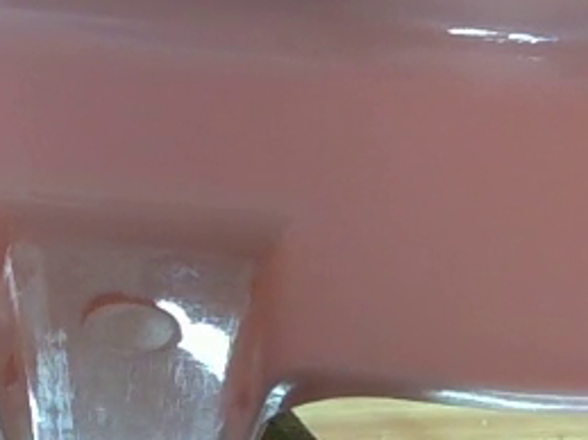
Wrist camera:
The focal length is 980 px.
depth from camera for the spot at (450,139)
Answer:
94 millimetres.
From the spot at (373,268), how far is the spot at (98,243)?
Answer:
25 millimetres
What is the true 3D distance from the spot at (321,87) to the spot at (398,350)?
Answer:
I'd say 26 millimetres.
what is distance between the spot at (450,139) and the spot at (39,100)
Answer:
About 39 millimetres.
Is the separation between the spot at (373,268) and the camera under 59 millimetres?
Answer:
No.
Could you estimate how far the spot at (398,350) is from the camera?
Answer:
88 millimetres, roughly.
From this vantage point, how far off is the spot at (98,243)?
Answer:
It's 89 millimetres away.
